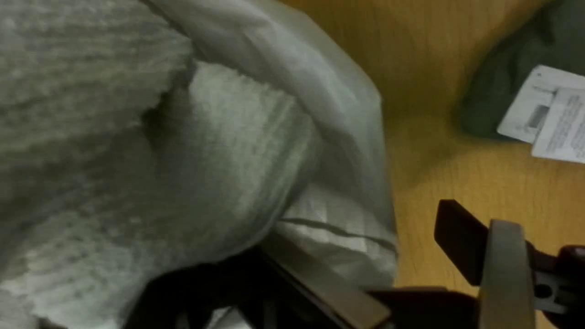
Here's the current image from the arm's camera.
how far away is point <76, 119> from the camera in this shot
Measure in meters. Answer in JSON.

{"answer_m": 0.064}

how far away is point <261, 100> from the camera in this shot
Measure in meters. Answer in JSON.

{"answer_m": 0.080}

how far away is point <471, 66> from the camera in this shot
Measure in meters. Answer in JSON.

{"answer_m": 0.153}

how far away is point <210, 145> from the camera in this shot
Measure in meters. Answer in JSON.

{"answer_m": 0.080}

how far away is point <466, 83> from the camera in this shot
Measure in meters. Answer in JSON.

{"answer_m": 0.157}

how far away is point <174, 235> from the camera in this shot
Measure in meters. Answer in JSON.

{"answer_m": 0.071}

